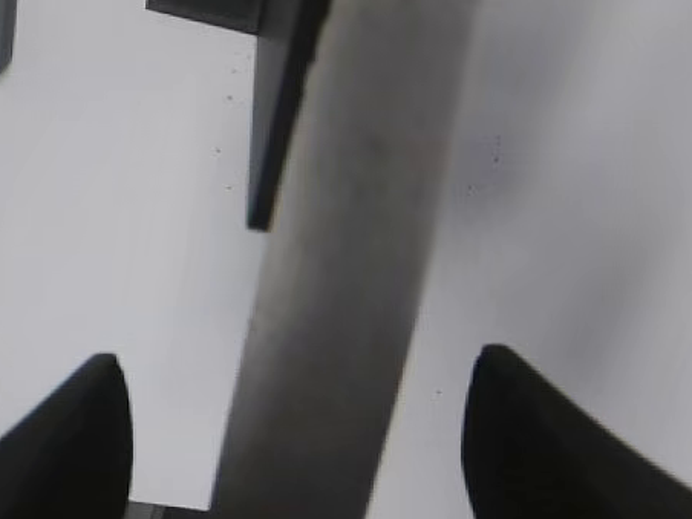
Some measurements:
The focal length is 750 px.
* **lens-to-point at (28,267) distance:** 23.5 centimeters
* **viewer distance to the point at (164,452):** 28.0 centimeters
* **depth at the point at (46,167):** 21.9 centimeters
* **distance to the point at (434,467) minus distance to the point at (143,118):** 8.0 centimeters
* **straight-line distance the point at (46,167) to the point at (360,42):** 17.3 centimeters
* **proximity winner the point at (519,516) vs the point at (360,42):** the point at (360,42)
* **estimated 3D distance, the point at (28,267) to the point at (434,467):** 16.7 centimeters
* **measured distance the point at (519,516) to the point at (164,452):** 20.4 centimeters
